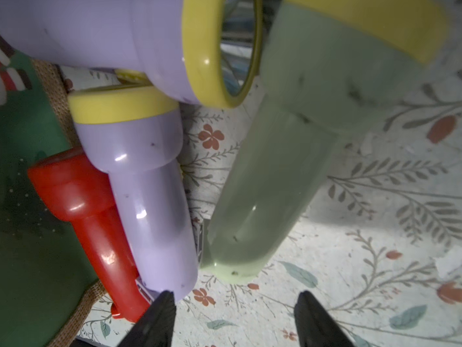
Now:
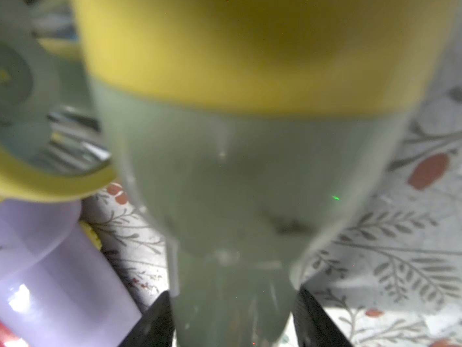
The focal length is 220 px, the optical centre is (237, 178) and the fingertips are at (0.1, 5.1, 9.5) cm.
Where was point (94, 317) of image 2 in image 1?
[176, 230]
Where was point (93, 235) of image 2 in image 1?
[181, 170]
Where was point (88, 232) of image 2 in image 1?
[178, 166]
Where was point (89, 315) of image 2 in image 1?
[174, 226]
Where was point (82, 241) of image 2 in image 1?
[176, 170]
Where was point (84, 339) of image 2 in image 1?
[164, 246]
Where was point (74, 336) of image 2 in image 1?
[159, 241]
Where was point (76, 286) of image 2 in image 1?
[172, 198]
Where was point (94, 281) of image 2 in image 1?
[180, 201]
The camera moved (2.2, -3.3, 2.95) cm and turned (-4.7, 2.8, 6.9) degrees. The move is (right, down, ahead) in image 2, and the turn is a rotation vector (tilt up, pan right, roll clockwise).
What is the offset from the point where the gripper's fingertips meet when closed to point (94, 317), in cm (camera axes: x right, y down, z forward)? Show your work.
Same point in image 1: (176, 230)
Lens distortion: small
With the camera's turn undone = (176, 230) rotated by (4.7, -2.8, -6.9) degrees = (171, 219)
Shift in y = 219 - 317 = -98 px
Pixels from centre = 219 - 178 = 41 px
Depth = (focal length × move down - pixels from centre × move ahead) / shift = (220 × (-3.3) - 41 × 2.95) / (-98) = (-726 - 120.95) / (-98) = -846.95 / (-98) = 8.6 cm
Right of the camera ≈ -5.6 cm
Down from the camera ≈ 5.1 cm
Offset = (right, down, depth) - fingertips = (-5.6, 5.1, 8.6) - (0.1, 5.1, 9.5) = (-5.7, 0.0, -0.9) cm
Is that point where the fingertips would close? no
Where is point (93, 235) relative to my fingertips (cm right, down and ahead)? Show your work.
Same point in image 1: (181, 170)
Lens distortion: small
With the camera's turn undone = (181, 170) rotated by (4.7, -2.8, -6.9) degrees = (167, 159)
Shift in y = 159 - 235 = -76 px
Pixels from centre = 159 - 178 = -19 px
Depth = (focal length × move down - pixels from centre × move ahead) / shift = (220 × (-3.3) - (-19) × 2.95) / (-76) = (-726 - (-56.05)) / (-76) = -669.95 / (-76) = 8.8 cm
Right of the camera ≈ -5.8 cm
Down from the camera ≈ 2.1 cm
Offset = (right, down, depth) - fingertips = (-5.8, 2.1, 8.8) - (0.1, 5.1, 9.5) = (-5.9, -3.0, -0.7) cm
Is that point where the fingertips would close? no
